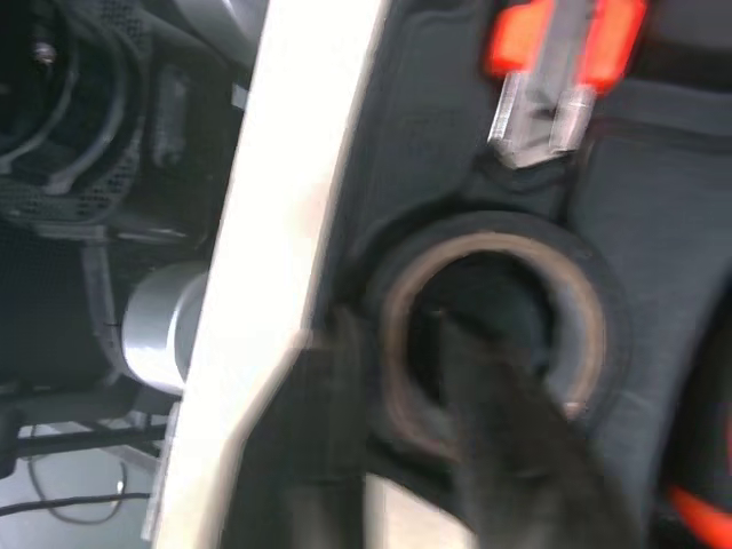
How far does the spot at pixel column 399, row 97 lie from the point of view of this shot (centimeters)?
9.8 cm
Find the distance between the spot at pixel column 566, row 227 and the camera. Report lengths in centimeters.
9.0 cm
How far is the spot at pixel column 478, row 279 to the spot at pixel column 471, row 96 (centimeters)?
3.9 cm
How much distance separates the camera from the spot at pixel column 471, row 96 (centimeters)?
9.6 cm
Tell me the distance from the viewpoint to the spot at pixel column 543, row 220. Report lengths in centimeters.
8.7 cm
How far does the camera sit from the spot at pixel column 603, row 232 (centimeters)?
9.0 cm
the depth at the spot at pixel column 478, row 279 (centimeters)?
9.1 cm
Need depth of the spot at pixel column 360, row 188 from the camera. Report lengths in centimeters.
9.8 cm
